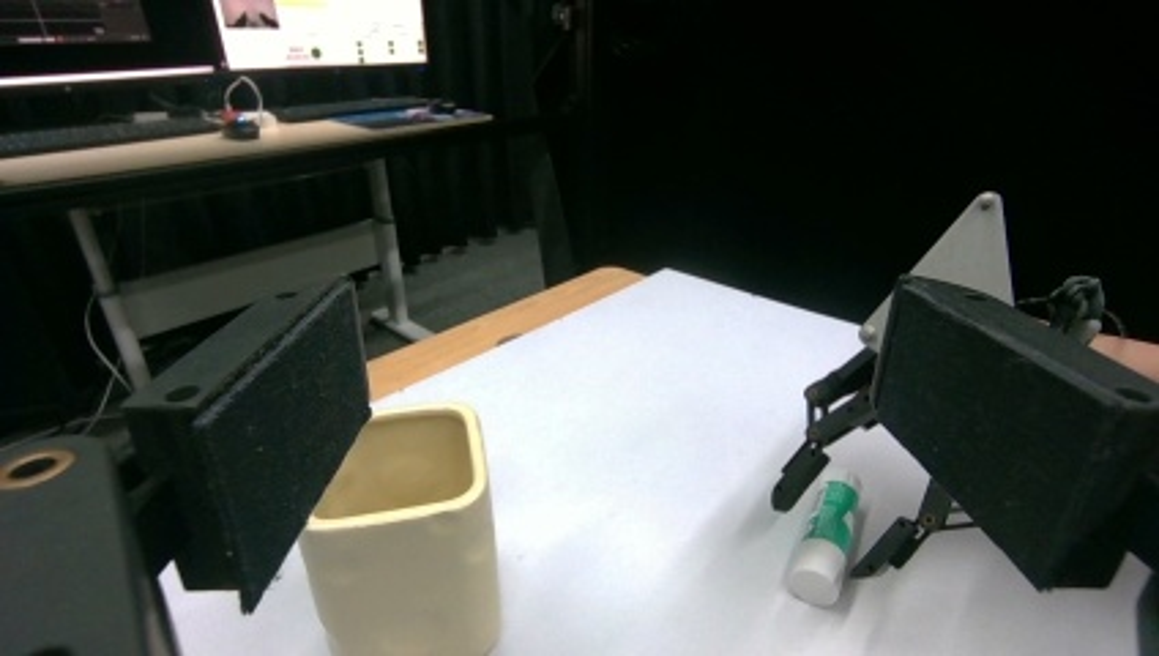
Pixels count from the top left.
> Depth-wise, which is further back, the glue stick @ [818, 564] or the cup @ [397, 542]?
The glue stick
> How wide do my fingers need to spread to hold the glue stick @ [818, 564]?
0.026 metres
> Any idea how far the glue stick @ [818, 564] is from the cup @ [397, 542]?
0.221 metres
